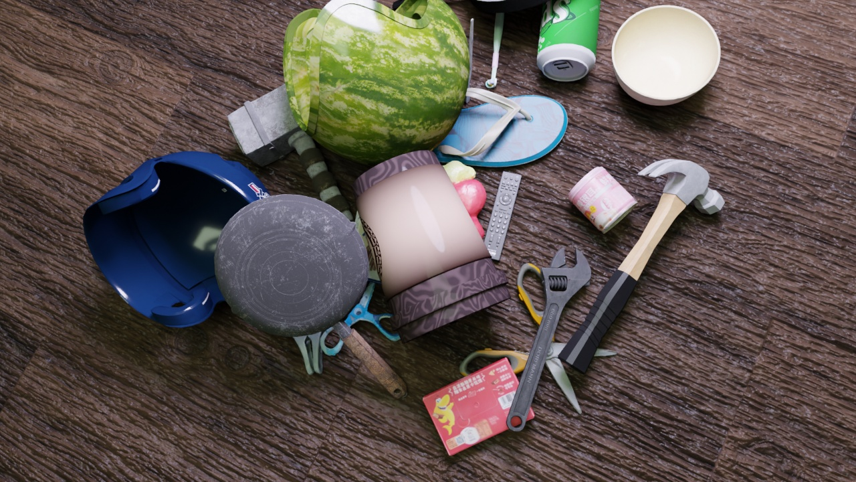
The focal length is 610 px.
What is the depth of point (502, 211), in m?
0.931
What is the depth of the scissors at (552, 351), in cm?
88.3
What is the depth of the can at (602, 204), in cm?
89.0
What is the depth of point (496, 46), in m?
0.992
